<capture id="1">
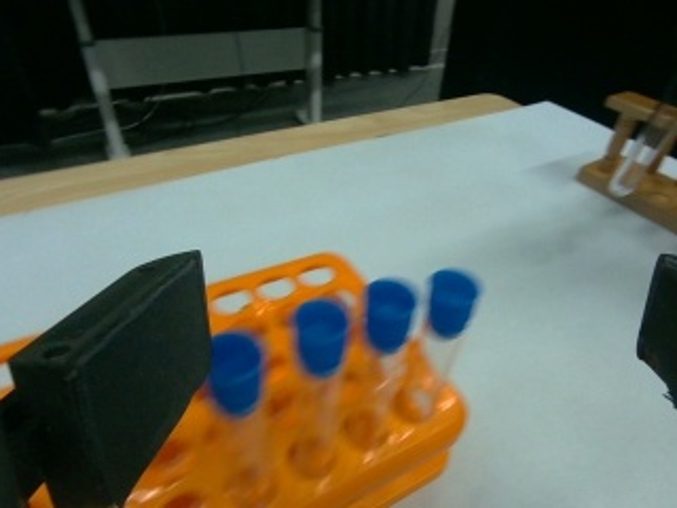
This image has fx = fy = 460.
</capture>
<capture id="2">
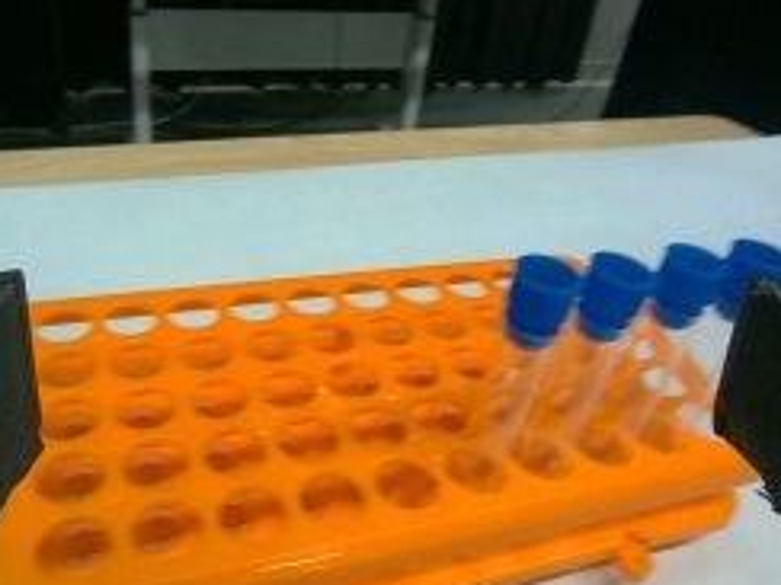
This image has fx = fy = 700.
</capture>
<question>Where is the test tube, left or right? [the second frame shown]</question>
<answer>right</answer>
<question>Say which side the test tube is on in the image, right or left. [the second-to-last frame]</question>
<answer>left</answer>
